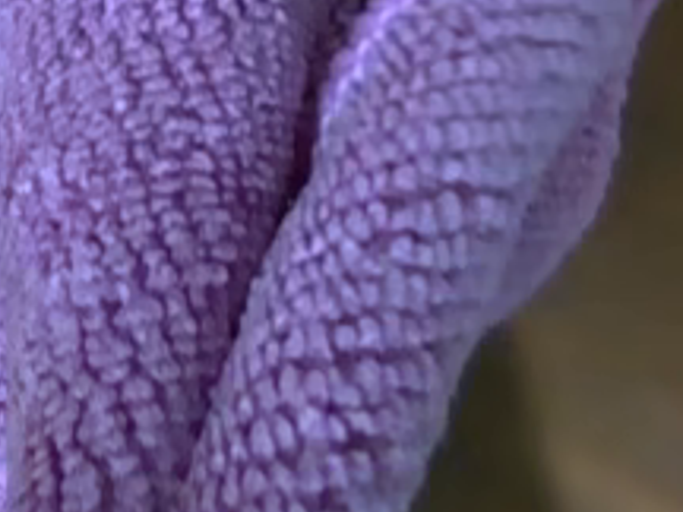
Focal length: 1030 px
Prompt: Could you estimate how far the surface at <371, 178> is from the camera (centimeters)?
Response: It's 8.4 centimeters away.

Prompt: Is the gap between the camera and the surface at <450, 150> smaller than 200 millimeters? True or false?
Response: true

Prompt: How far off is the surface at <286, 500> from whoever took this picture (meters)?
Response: Roughly 0.073 meters.

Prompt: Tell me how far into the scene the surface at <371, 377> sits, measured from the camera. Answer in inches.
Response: It's 3.1 inches away.

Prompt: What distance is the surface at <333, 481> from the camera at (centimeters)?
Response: Roughly 7.4 centimeters from the viewpoint.

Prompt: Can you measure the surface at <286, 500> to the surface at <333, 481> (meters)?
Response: Just about 0.004 meters.

